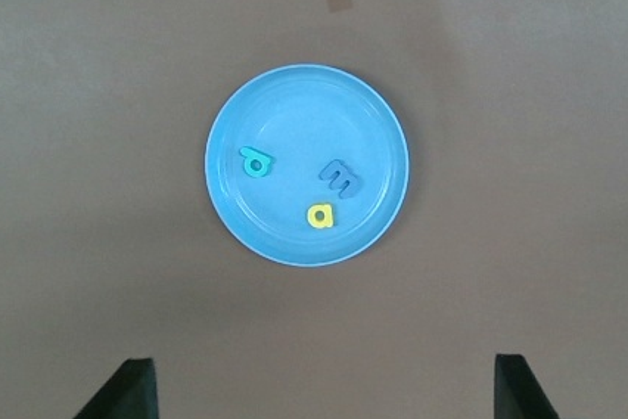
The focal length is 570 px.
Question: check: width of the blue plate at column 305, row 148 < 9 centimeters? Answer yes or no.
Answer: No

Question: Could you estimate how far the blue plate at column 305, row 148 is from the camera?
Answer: 57.4 centimeters

